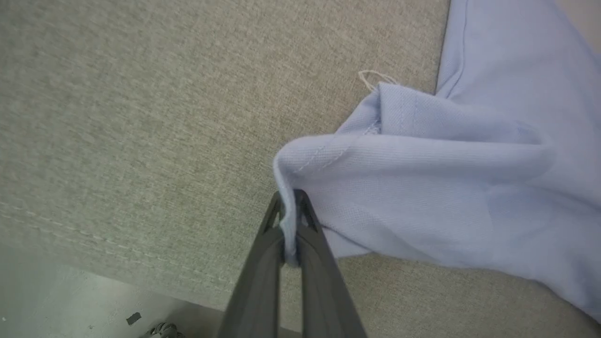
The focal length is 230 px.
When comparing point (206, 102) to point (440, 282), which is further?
point (440, 282)

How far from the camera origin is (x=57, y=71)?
96 millimetres

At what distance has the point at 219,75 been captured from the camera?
11.2cm

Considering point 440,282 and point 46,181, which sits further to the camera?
point 440,282

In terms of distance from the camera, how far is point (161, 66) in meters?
0.11

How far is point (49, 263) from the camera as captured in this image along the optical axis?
0.324 ft

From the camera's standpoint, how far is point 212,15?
11.3 cm

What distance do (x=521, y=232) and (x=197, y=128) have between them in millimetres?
218

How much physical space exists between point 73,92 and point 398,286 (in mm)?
199

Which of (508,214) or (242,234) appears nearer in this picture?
(242,234)

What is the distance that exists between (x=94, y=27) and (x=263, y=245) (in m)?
0.12

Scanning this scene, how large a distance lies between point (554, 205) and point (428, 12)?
0.552 feet

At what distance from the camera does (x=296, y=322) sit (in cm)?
12.7

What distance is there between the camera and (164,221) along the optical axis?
0.11 metres

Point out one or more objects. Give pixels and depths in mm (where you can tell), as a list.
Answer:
- blue cloth [422, 188]: 125 mm
- loose white thread [368, 85]

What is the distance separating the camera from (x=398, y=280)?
141 millimetres

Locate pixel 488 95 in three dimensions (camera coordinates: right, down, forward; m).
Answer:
(0.131, -0.047, 0.156)

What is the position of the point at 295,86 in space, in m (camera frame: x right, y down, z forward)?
(-0.002, -0.040, 0.122)
